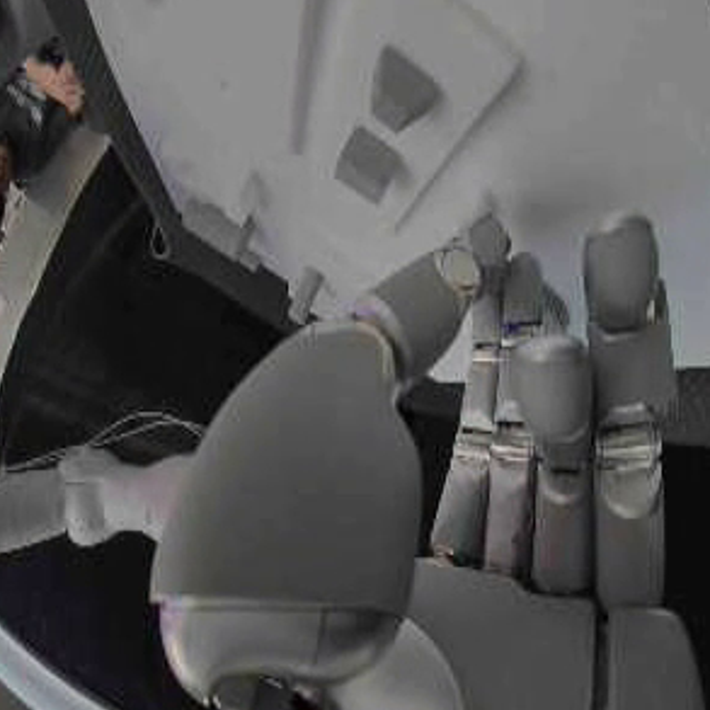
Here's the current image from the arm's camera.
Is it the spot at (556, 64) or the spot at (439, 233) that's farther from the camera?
the spot at (439, 233)
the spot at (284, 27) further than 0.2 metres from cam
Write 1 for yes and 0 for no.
0
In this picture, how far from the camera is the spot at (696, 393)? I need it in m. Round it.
approx. 0.13 metres
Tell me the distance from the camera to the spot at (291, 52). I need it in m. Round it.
approx. 0.11 metres
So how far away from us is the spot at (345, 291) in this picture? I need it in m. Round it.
approx. 0.27 metres
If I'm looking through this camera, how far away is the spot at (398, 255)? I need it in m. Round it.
approx. 0.20 metres
